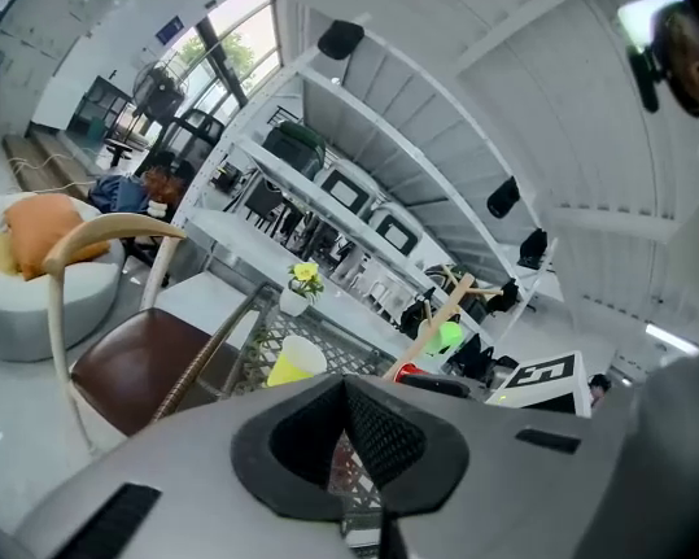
The real-world distance between the spot at pixel (x=372, y=289) and the spot at pixel (x=305, y=289) is approximately 412 cm.
Between the spot at pixel (x=388, y=116) and the spot at pixel (x=188, y=289), the one lying at greater depth is the spot at pixel (x=388, y=116).
The spot at pixel (x=372, y=289) sits 457 cm from the camera.
The scene depth at the spot at pixel (x=420, y=232) is 103 cm.
The spot at pixel (x=305, y=289) is at a depth of 51 cm.
